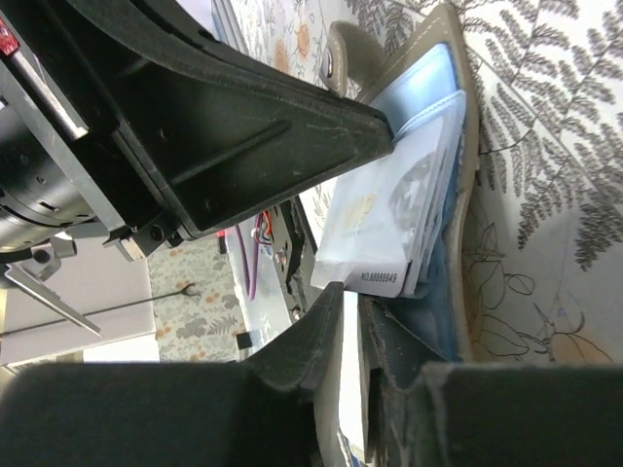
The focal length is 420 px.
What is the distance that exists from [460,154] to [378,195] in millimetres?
37

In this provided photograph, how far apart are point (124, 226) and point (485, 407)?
0.490 feet

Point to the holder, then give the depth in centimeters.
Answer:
(443, 107), 12.2 centimeters

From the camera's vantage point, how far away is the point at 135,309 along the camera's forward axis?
221.1cm

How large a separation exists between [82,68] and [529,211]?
14.4 cm

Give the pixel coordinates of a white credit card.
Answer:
(384, 209)

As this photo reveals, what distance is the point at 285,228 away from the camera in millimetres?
328

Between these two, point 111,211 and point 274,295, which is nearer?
point 111,211

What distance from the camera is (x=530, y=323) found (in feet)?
0.358

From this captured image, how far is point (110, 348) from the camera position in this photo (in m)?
2.201

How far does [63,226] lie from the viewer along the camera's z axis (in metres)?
0.206

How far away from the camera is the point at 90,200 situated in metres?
0.157

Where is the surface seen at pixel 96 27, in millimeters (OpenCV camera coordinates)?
(-69, -67, 144)

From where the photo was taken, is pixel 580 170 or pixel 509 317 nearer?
pixel 580 170

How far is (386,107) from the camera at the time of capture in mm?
152

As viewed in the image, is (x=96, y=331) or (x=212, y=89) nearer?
(x=212, y=89)

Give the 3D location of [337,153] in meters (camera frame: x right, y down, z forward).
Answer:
(0.009, -0.028, 0.149)

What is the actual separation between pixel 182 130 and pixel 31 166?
0.209 ft

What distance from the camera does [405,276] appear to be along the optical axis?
0.386 feet
